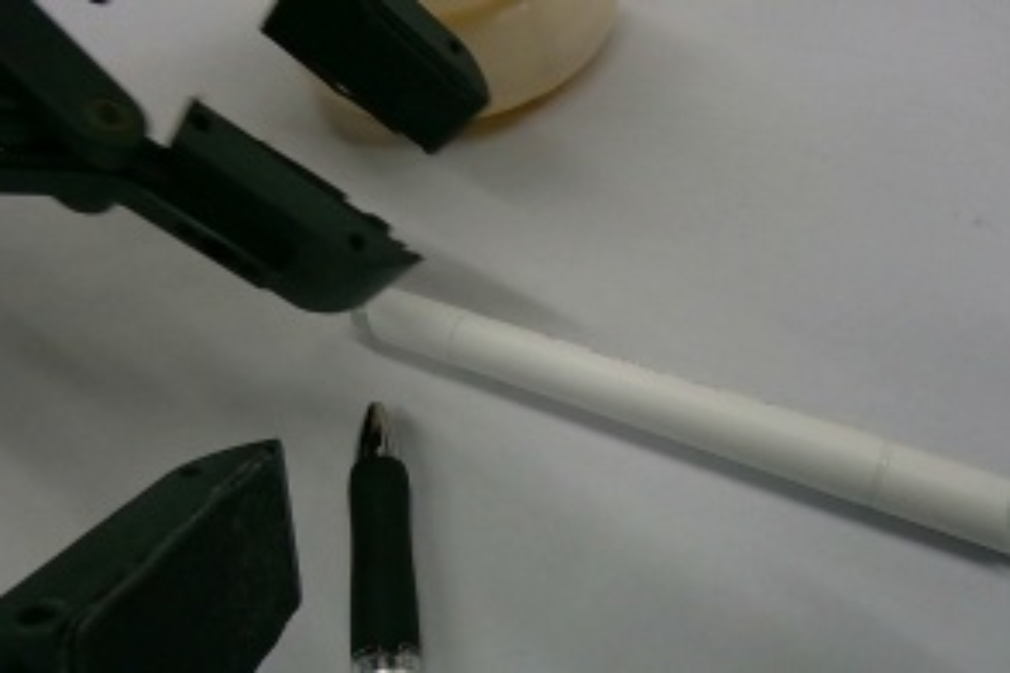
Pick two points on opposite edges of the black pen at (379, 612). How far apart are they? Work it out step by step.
Real size ≈ 1.1 cm
Edge pixels: (353, 613), (418, 612)
Apparent size = √((418 − 353)² + (613 − 612)²) = 65 px
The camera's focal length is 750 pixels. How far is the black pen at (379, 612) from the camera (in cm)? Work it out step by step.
Distance from the camera = focal length × real size / apparent size = 750 × 1.1 / 65 = 12.7 cm
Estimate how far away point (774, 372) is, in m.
0.159
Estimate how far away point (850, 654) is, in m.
0.125
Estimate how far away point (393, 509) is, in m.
0.140
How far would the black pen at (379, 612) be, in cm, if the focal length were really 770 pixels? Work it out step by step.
Distance from the camera = focal length × real size / apparent size = 770 × 1.1 / 65 = 13.0 cm
